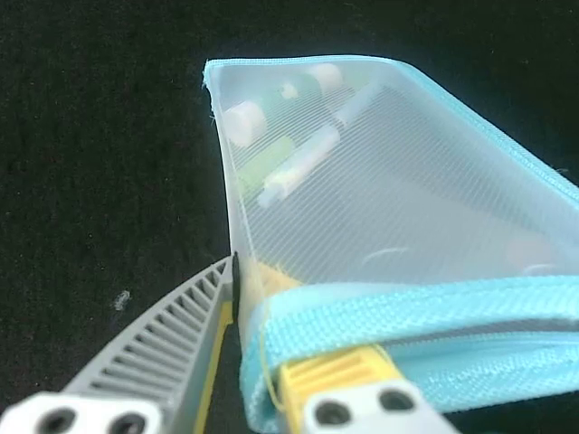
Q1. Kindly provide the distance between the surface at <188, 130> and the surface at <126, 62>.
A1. 6.4 cm

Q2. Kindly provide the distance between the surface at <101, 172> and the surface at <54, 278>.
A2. 7.0 cm

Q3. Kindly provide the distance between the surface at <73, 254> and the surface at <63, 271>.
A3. 1.1 cm

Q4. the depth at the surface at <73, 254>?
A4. 25.1 cm

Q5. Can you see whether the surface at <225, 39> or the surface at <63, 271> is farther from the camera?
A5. the surface at <225, 39>

